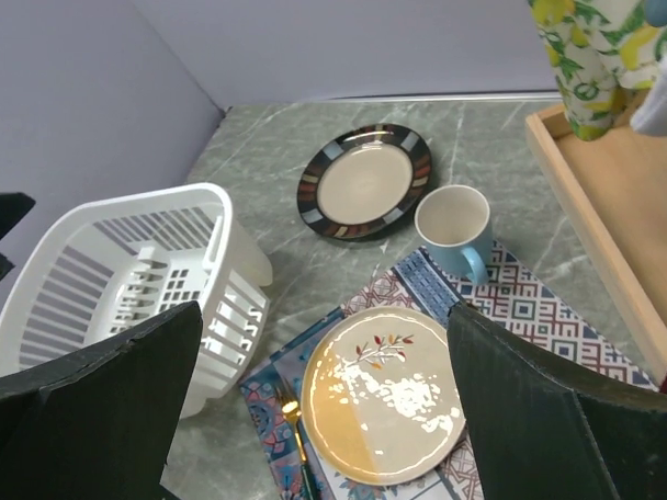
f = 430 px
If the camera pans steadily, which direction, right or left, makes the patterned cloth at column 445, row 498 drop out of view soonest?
left

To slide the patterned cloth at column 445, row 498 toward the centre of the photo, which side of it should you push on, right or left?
right

